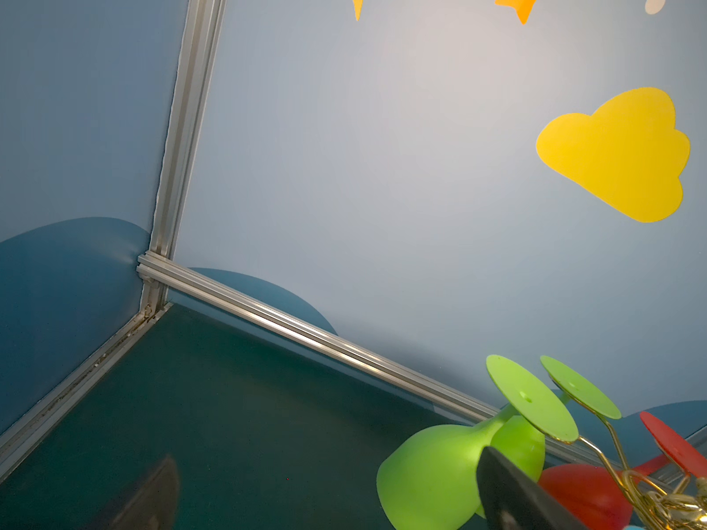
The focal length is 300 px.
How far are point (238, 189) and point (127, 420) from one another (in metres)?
0.349

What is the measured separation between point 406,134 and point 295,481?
48.4 cm

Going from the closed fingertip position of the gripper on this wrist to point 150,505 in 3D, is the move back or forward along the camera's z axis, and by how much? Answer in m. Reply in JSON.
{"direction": "back", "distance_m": 0.022}

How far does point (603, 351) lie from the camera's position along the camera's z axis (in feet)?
2.027

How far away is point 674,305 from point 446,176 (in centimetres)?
47.0

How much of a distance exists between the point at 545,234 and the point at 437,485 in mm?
433

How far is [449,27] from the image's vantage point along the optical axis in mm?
424

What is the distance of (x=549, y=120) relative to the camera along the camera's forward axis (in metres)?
0.466

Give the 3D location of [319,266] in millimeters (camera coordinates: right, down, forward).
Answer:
(-65, 6, 546)

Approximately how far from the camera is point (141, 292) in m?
0.508

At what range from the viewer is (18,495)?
231mm

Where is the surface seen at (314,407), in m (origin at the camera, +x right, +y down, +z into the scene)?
(-0.068, 0.229, 0.485)

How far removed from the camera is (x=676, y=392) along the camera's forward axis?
655 mm

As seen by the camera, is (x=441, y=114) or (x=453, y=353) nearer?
(x=441, y=114)

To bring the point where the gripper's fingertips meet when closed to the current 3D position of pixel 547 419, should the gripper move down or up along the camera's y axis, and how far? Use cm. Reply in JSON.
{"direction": "down", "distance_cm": 4.5}

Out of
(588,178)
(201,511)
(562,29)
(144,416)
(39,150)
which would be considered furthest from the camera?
(588,178)

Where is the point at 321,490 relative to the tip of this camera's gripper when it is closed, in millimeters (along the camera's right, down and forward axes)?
(-35, 230, 292)

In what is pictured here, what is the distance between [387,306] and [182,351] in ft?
1.205

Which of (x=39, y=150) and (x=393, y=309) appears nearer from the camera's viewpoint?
(x=39, y=150)

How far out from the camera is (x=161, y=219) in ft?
1.586

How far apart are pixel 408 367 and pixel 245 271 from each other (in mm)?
386

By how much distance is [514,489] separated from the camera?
7.1 cm

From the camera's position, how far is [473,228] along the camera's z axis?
522 millimetres

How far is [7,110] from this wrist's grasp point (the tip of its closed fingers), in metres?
0.350

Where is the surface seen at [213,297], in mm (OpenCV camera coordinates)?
(-252, 57, 507)

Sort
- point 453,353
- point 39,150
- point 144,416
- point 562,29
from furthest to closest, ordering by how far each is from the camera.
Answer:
1. point 453,353
2. point 562,29
3. point 144,416
4. point 39,150
